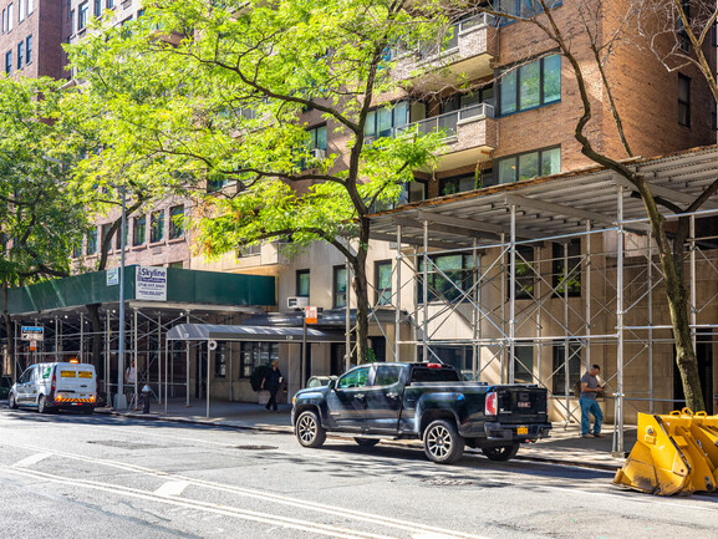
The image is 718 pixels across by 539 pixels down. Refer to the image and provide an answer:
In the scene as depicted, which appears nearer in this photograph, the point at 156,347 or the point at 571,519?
the point at 571,519

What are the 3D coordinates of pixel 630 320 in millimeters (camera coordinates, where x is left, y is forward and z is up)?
(-7234, 21812, -1361)

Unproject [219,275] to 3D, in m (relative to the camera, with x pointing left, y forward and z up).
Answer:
(5.48, 31.99, -0.24)

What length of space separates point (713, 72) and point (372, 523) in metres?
22.9

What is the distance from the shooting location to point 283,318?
2985 centimetres

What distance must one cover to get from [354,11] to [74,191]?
20.5 meters

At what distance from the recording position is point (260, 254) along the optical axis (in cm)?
3434

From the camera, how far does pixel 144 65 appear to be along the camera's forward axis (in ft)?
100

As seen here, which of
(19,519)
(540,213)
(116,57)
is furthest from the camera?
(116,57)

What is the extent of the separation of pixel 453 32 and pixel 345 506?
2040 cm

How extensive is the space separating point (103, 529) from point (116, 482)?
10.7ft

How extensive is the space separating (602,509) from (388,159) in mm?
13278

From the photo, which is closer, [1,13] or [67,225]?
[67,225]

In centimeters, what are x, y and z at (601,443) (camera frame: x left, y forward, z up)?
(-524, 1765, -376)

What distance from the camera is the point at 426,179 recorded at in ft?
95.2

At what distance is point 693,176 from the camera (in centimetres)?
1587

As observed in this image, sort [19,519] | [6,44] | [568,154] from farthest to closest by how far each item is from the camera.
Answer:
[6,44] > [568,154] > [19,519]

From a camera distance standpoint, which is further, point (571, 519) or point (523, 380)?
point (523, 380)

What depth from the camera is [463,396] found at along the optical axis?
14.3m

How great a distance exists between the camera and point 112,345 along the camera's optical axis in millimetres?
44045

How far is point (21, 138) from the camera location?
115 ft

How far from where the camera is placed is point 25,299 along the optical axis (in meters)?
38.2

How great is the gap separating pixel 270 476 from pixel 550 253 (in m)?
14.5
